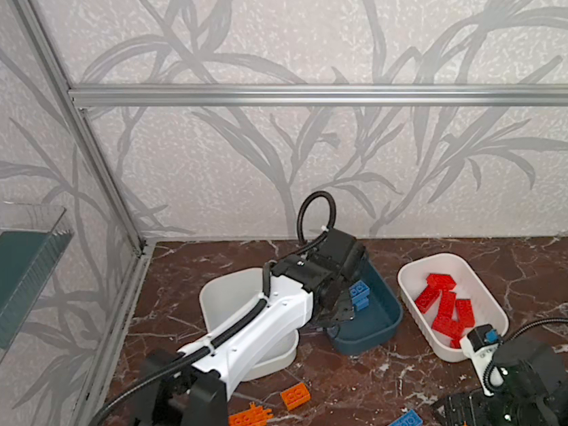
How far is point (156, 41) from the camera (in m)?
0.898
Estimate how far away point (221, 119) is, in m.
1.021
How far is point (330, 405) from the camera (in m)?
0.955
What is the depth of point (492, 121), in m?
1.038
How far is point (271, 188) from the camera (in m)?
1.158
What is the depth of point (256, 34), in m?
0.894
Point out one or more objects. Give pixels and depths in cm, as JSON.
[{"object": "red brick", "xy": [427, 297], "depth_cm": 108.7}, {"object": "red brick", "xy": [435, 283], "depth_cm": 109.6}, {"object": "red brick", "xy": [444, 323], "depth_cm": 105.7}]
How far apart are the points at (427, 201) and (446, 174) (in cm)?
8.5
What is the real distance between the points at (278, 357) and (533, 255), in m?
0.664
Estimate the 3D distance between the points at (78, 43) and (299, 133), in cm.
42.6
